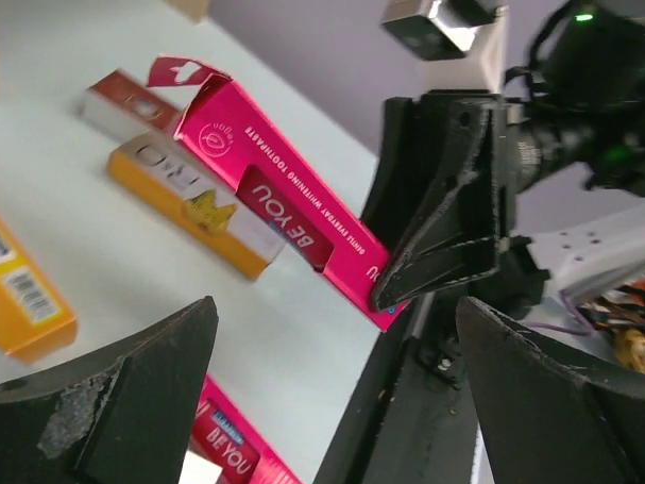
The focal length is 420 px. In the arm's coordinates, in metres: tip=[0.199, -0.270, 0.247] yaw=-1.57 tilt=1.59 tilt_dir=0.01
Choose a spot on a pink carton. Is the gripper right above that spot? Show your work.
Pink carton: pixel (223, 128)
Spot straight below the gripper: (176, 466)
Gap right in the picture ≈ -0.055 m, after correcting for the viewing angle (in raw pixels, the point is right of the landing spot)
Gap up in the picture ≈ 0.073 m
Picture right, in the arm's axes = (cos(yaw), sin(yaw)) = (cos(-1.57), sin(-1.57)) = (0.001, -1.000)
Picture up, in the arm's axes = (-sin(yaw), cos(yaw)) = (1.000, 0.001)
Move = gap right × picture right + gap up × picture up = -0.055 × (0.001, -1.000) + 0.073 × (1.000, 0.001) = (0.073, 0.055) m
Target = tip + move = (0.199, -0.270) + (0.073, 0.055) = (0.272, -0.215) m
Length of the move = √(0.073² + 0.055²) = 0.091 m
Lined up (within 0.02 m)? 0.091 ≥ 0.02, so no
